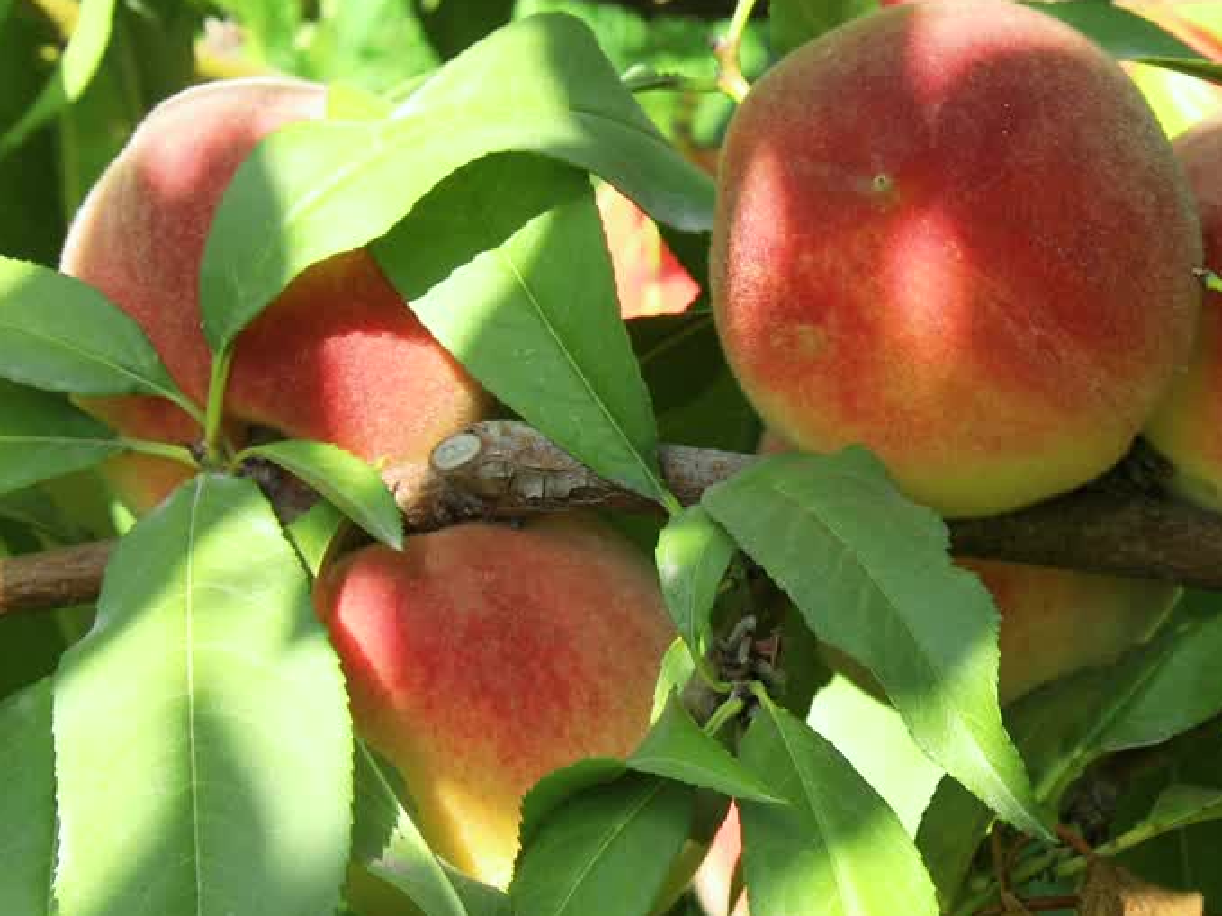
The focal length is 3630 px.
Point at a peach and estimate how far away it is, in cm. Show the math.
Pixel: (952, 254)
Endpoints: (832, 33), (1086, 479)
Apparent span = sqrt((1086 - 832)^2 + (479 - 33)^2) = 513 px
True span ≈ 7.3 cm
Distance = focal length * true span / apparent span = 3630 * 7.3 / 513 = 51.7 cm
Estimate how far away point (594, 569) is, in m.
0.542
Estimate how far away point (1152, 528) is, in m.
0.547
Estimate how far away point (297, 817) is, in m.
0.473
